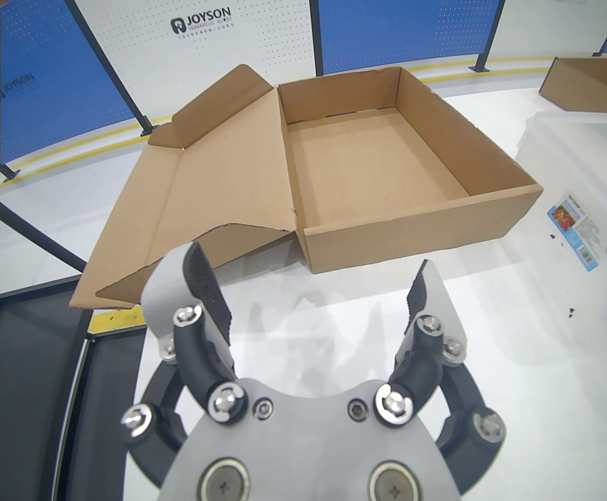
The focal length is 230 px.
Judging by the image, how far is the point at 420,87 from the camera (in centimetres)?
31.8

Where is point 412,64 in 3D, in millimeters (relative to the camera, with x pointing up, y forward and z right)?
(1428, 1646, 882)

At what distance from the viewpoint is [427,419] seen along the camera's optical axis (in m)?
0.164

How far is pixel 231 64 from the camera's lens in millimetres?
1533

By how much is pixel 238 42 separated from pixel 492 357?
6.636 feet

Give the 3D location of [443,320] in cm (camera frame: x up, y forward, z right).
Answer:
(-2.7, 8.7, 5.7)

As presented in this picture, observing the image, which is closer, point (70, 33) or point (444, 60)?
point (70, 33)

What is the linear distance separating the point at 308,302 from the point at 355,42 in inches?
79.86

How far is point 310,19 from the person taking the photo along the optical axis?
4.567 ft

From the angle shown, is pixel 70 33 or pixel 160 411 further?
pixel 70 33

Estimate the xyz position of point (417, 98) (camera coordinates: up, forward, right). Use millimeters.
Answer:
(230, 330, 180)

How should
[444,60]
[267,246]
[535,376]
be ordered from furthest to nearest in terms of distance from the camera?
[444,60]
[267,246]
[535,376]

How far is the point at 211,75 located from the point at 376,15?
1.186 metres

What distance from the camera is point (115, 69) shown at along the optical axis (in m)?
1.380

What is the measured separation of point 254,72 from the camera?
331 mm

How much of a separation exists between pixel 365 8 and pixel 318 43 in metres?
0.358

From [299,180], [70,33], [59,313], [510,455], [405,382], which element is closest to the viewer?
[405,382]

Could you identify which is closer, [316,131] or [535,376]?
[535,376]

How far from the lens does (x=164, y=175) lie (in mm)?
372

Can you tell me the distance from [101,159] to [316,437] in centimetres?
225.9

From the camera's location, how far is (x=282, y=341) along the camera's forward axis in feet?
0.694

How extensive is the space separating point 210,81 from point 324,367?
80.39 inches

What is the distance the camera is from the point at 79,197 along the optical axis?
134.3 centimetres
